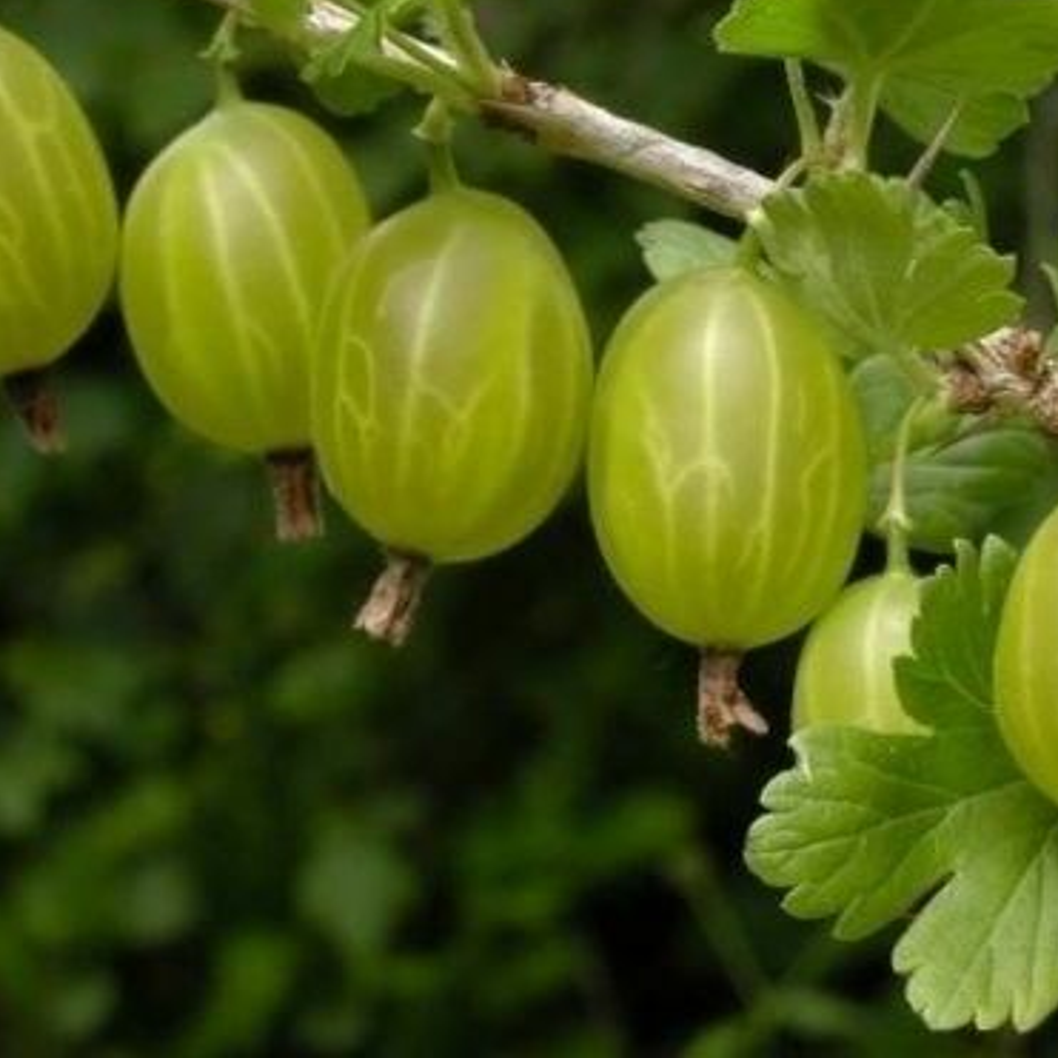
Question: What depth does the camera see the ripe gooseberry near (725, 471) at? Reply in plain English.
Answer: The range from the camera to the ripe gooseberry near (725, 471) is 10.8 inches.

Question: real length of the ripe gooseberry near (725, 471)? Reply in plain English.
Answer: Measured end to end, the ripe gooseberry near (725, 471) is approximately 1.1 inches.

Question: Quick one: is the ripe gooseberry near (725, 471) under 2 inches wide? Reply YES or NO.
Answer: YES

